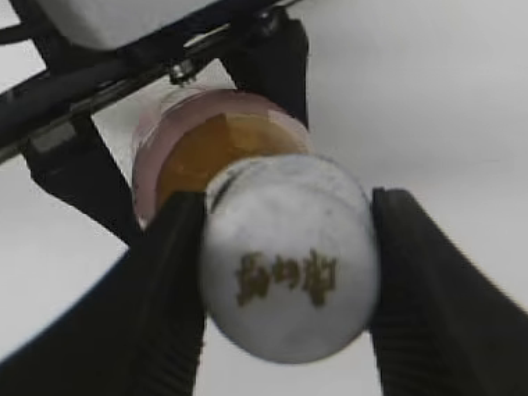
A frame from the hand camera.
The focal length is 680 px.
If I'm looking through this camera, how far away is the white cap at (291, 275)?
9.6 centimeters
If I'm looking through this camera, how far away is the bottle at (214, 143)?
18.8 centimeters
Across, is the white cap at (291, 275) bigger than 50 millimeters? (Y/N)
N
